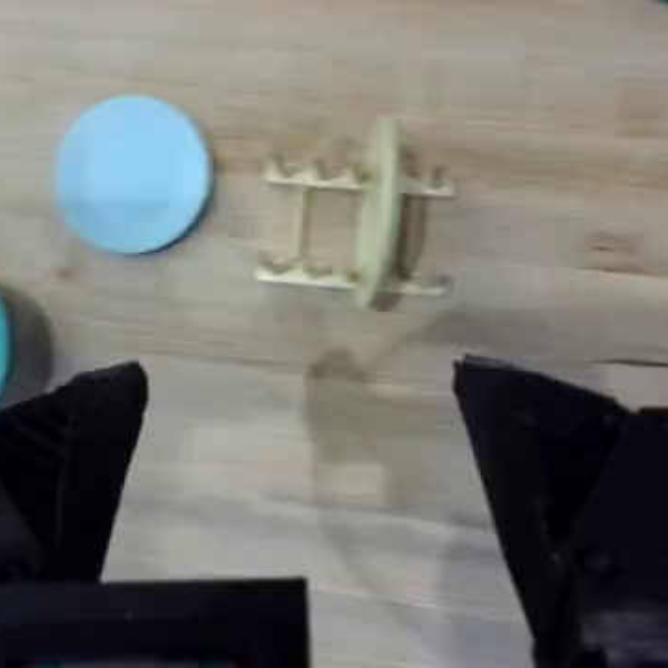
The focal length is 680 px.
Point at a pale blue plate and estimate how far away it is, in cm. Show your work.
Location: (132, 158)
Endpoints: (133, 97), (133, 253)
Size in pixels = 253 - 97 = 156 px
Real size ≈ 11.3 cm
Distance = focal length * real size / size in pixels = 680 * 11.3 / 156 = 49.3 cm
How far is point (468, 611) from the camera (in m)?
0.450
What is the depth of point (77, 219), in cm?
49.0
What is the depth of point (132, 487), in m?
0.483
